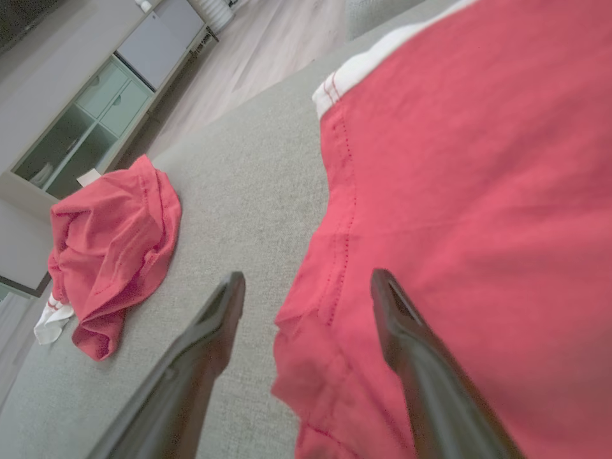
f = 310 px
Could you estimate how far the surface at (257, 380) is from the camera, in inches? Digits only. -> 5.3
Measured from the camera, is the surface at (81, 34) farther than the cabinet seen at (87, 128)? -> yes
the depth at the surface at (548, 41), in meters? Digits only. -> 0.078
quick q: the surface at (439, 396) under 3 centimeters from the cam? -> no
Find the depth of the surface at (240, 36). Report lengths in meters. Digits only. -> 2.430
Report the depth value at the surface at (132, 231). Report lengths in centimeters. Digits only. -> 23.4
